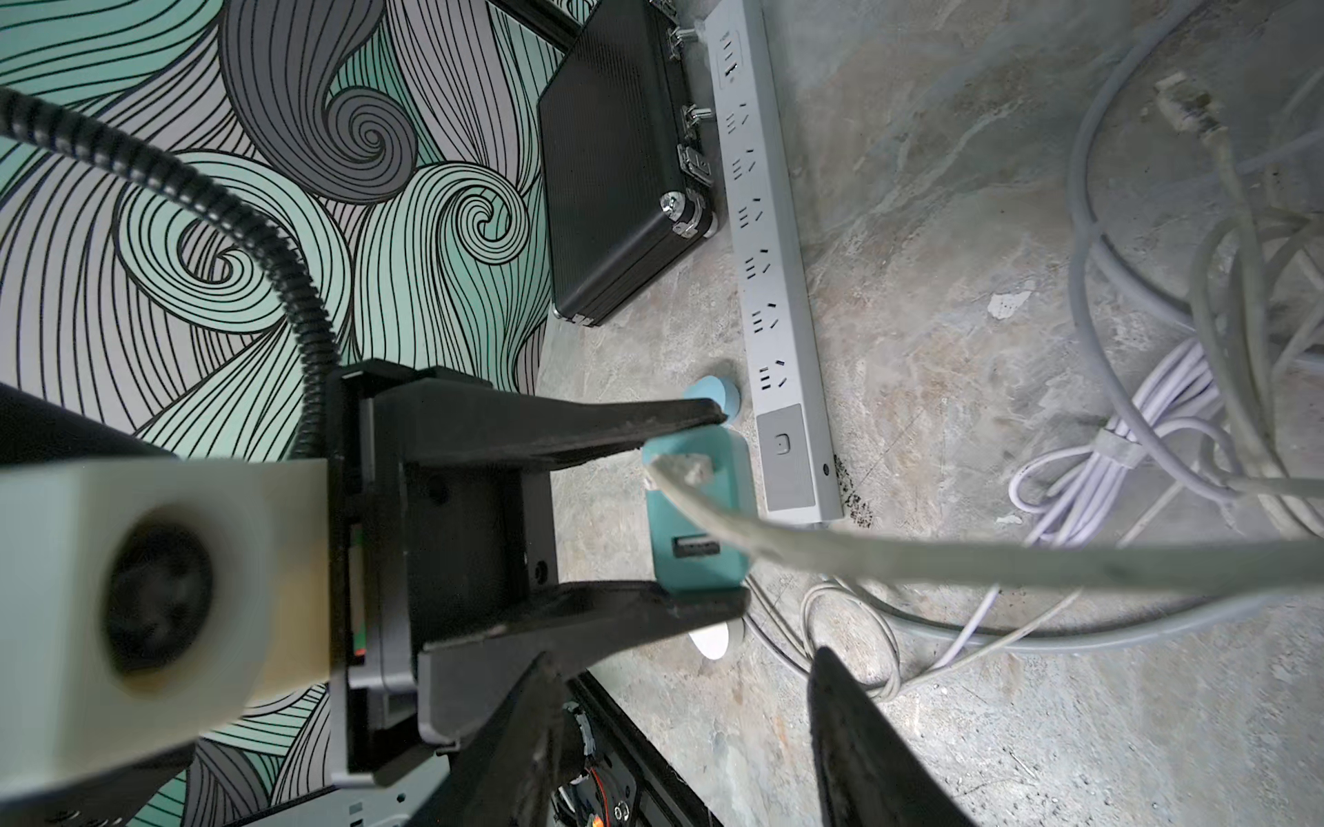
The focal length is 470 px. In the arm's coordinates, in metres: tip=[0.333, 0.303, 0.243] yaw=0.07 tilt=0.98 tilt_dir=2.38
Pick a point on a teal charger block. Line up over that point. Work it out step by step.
Teal charger block: pixel (696, 564)
Going straight down, the gripper lands at: (982, 571)
Offset right in the picture: about -0.016 m
Offset up in the picture: about 0.017 m
Picture right, in the arm's axes = (cos(yaw), sin(yaw)) = (cos(0.07), sin(0.07)) = (0.998, 0.070)
Picture up, in the arm's axes = (-sin(yaw), cos(yaw)) = (-0.070, 0.998)
Move = offset right * picture right + offset up * picture up = -0.016 * (0.998, 0.070) + 0.017 * (-0.070, 0.998) = (-0.017, 0.016) m
Goal = tip + move = (0.333, 0.303) + (-0.017, 0.016) = (0.316, 0.319) m
Distance to move = sqrt((-0.017)^2 + 0.016^2) = 0.023 m
Already lined up (within 0.02 m)? 0.023 >= 0.02, so no
